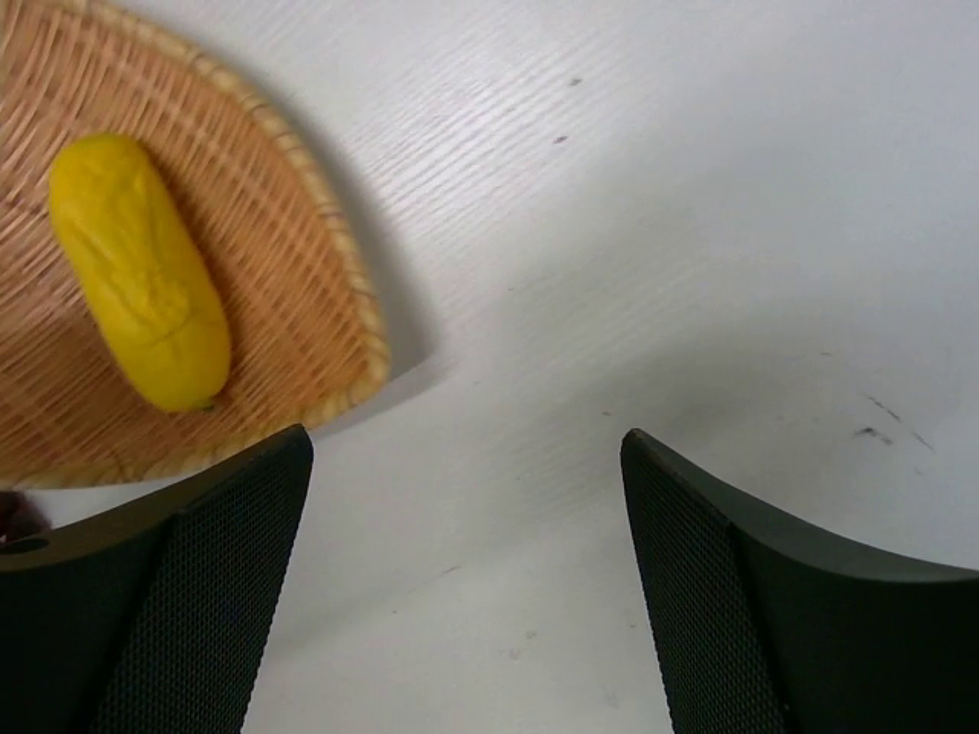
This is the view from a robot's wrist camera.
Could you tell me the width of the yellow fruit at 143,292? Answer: 5.0 centimetres
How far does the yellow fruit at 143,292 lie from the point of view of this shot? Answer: 24.7 centimetres
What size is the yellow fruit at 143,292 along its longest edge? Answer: 12.3 centimetres
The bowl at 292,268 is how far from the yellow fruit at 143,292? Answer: 6.1 centimetres
